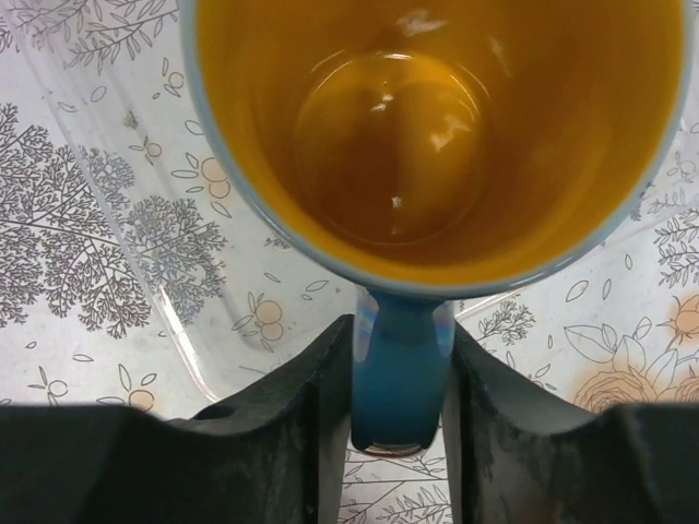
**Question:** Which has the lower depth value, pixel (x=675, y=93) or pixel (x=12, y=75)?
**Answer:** pixel (x=675, y=93)

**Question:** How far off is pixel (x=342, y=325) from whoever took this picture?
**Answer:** roughly 131 mm

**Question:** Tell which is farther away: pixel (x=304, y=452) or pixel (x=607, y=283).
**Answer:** pixel (x=607, y=283)

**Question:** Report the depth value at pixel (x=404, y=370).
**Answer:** roughly 95 mm

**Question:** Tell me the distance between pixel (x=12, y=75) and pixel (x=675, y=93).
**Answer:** roughly 222 mm

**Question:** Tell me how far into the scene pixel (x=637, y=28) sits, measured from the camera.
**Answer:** roughly 81 mm

